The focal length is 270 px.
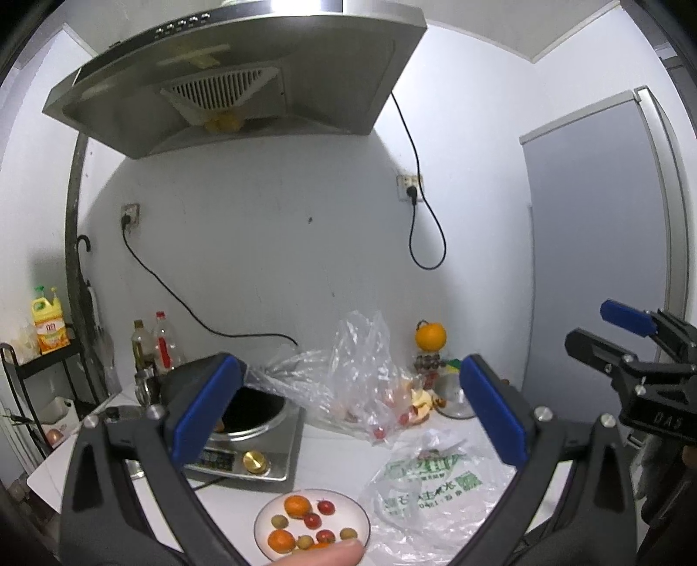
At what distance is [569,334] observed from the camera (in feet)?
0.40

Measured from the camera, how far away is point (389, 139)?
816mm

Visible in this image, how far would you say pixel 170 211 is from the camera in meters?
0.74

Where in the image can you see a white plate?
(359, 515)

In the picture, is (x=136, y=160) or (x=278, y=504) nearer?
(x=278, y=504)

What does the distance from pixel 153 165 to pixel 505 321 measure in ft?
4.81

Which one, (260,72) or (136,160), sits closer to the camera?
(260,72)

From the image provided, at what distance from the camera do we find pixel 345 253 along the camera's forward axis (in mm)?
825

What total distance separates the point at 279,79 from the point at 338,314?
2.319 feet

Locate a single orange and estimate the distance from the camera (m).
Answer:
[431,337], 0.744 m

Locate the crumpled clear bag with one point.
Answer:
[357, 374]

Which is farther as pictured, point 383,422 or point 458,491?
point 383,422

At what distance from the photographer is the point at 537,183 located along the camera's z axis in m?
0.63

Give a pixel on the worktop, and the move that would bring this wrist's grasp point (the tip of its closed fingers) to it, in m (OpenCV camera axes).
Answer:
(330, 448), offset (-0.036, 0.341, 0.385)

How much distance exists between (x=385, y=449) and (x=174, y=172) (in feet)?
3.41

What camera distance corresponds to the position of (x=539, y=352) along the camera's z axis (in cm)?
67.7

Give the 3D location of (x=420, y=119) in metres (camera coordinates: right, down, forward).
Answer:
(0.271, -0.595, 0.824)

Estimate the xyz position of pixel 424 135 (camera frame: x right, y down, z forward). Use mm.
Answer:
(278, -523, 830)

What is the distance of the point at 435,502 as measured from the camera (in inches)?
12.80

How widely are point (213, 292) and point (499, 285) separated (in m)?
1.02

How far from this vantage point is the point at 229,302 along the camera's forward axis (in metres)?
0.79
